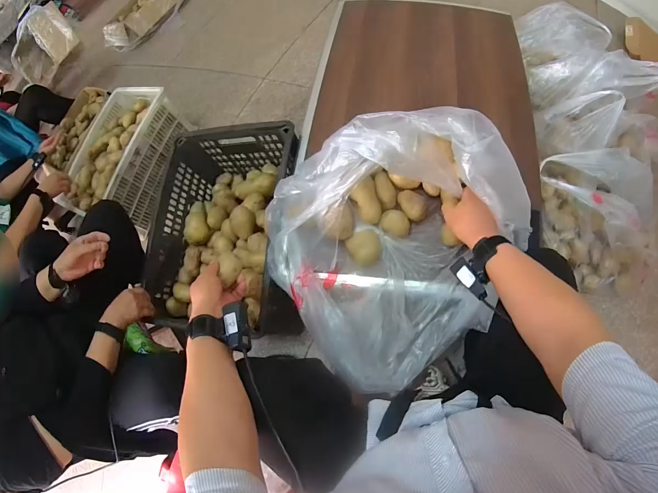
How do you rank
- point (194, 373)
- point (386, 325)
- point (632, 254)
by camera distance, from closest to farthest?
point (194, 373), point (386, 325), point (632, 254)

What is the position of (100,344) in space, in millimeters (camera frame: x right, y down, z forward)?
(-480, 183, 557)

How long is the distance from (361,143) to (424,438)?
15.90 inches

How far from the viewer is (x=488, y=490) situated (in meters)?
0.196

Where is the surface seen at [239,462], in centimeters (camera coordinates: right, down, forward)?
(-11.2, 24.4, 32.1)

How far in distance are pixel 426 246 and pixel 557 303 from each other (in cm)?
32.1

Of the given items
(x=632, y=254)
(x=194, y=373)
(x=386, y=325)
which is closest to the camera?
(x=194, y=373)

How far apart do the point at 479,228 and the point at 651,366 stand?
0.973 m

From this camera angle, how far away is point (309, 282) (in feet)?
2.062

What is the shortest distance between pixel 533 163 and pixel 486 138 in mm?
311

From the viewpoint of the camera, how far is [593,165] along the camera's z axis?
62.7 centimetres

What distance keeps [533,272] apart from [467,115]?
0.254 m

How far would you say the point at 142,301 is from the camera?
2.279 feet

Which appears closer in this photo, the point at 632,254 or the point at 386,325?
the point at 386,325

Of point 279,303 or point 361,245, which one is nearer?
point 361,245

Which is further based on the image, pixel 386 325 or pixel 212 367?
pixel 386 325

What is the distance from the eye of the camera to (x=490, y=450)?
0.818 feet

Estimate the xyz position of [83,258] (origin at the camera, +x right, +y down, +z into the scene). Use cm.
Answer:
(-52.8, 0.9, 57.8)

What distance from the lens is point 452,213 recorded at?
55.8cm

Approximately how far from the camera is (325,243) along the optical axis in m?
0.627

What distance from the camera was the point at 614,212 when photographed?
587 millimetres

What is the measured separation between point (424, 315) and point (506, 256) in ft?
0.714

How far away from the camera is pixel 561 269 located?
1.545ft
